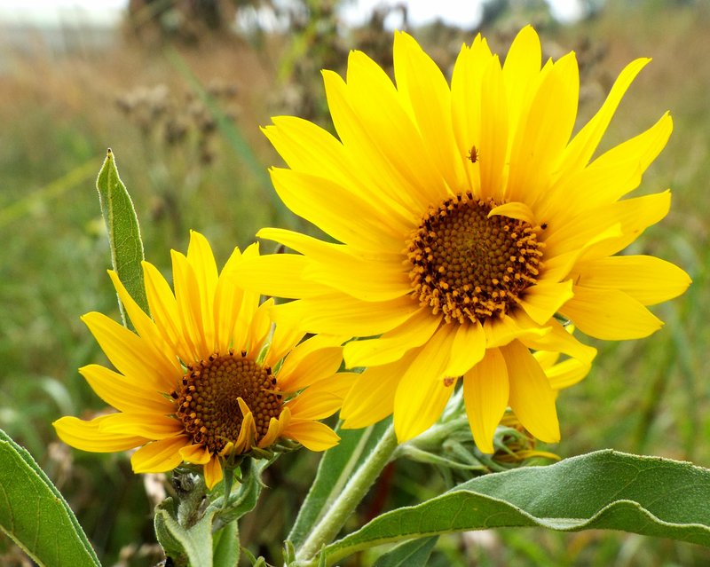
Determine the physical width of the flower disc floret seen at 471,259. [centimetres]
Maybe 2.3cm.

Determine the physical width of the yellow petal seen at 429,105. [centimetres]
Maybe 0.7cm.

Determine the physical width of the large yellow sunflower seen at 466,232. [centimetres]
Maybe 7.4cm.

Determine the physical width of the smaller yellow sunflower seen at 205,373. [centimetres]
Maybe 4.6cm.

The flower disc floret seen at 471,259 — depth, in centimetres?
I'd estimate 20.6cm.

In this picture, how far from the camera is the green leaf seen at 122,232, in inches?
Roughly 7.7in.

